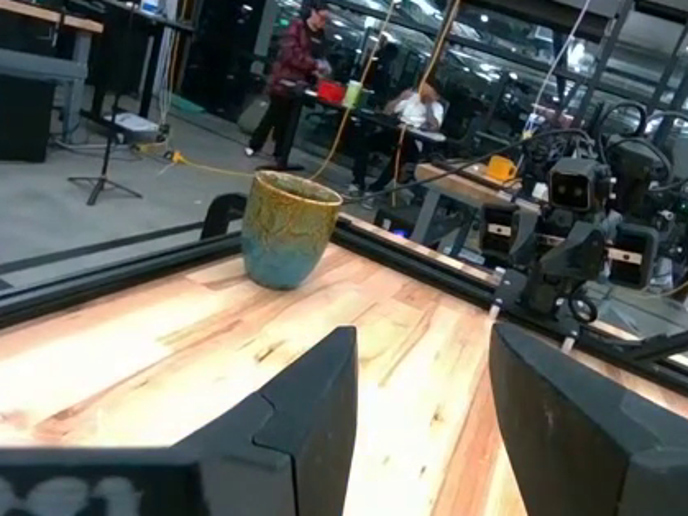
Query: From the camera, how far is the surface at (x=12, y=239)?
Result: Approximately 7.5 feet.
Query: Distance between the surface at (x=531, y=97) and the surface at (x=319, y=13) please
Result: It comes to 5.8 feet.
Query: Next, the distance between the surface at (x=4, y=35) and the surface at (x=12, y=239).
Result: I get 4.9 feet.
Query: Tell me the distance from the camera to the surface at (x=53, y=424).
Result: Around 1.1 feet.
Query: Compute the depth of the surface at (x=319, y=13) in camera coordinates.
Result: Roughly 13.6 feet from the viewpoint.
